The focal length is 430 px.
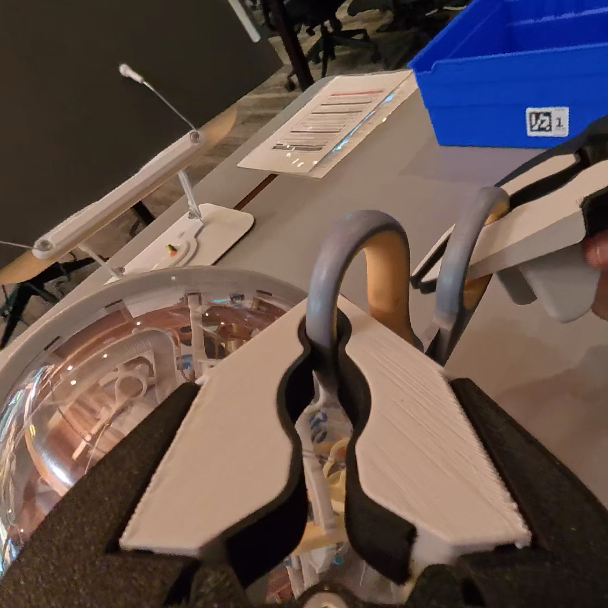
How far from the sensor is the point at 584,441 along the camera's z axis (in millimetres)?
252

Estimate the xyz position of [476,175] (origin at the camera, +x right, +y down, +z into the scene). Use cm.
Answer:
(19.2, -13.9, 48.1)

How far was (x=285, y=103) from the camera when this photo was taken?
10.153ft

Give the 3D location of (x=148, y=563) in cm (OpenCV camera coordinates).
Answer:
(-2.2, 3.7, 6.0)

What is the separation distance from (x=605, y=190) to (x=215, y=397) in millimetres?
160

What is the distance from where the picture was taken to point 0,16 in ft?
1.444

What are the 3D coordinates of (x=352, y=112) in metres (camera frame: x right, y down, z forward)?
(0.082, -0.304, 0.728)

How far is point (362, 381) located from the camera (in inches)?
3.82

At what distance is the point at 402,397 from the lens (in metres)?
0.089

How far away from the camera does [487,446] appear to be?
7.6 centimetres

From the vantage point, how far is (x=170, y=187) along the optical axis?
2.898 metres

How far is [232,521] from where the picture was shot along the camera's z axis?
0.065m

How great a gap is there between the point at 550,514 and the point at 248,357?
2.70 inches

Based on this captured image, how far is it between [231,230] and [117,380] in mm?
468

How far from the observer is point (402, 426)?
8.1 centimetres
